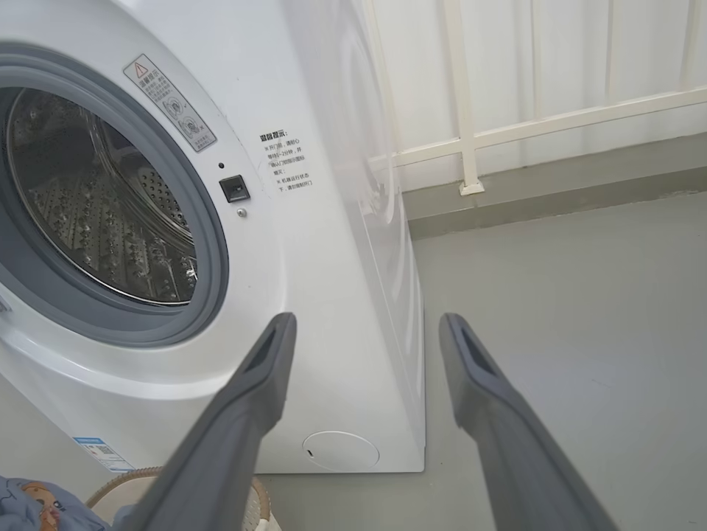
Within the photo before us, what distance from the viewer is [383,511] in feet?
1.52

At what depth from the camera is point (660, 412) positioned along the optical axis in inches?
17.82

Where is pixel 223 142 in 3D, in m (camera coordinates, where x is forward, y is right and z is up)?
(0.279, -0.101, 0.096)

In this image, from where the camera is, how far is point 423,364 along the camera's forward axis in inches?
23.51

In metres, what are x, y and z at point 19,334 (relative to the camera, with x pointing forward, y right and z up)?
(0.447, -0.425, -0.088)

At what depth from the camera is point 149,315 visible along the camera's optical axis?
1.518 feet

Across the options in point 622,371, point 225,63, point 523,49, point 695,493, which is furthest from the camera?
point 523,49

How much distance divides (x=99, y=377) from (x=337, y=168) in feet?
1.42

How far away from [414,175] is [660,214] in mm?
589

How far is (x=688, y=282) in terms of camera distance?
609mm

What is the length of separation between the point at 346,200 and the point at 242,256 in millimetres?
119

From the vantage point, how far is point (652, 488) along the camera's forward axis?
1.276ft

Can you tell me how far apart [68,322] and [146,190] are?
289 mm

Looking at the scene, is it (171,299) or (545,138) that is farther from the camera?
(545,138)

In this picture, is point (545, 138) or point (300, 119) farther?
point (545, 138)

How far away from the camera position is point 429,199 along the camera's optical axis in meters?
1.01

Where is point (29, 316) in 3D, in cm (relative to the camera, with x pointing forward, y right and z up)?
(43.2, -39.8, -6.3)

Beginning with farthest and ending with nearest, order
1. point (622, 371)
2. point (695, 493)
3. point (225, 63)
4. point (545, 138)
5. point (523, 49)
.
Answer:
point (545, 138) → point (523, 49) → point (622, 371) → point (695, 493) → point (225, 63)

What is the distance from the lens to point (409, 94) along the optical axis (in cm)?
88.2

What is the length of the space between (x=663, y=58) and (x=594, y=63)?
155 millimetres

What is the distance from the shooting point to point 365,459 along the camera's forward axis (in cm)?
46.9

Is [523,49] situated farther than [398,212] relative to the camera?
Yes

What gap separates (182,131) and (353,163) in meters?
0.14
